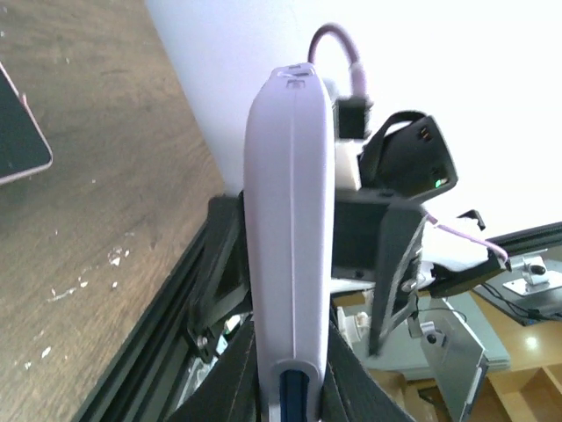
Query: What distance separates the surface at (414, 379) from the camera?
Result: I'd say 345 centimeters.
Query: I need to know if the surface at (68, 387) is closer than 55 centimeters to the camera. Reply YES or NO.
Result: YES
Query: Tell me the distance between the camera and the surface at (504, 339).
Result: 340 centimeters or so.
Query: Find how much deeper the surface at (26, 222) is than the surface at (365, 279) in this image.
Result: I'd say 5 centimeters.
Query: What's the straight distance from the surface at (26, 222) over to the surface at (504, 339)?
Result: approx 414 centimeters
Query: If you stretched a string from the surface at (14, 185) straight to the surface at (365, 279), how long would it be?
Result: They're about 28 centimeters apart.
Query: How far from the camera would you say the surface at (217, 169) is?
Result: I'd estimate 70 centimeters.
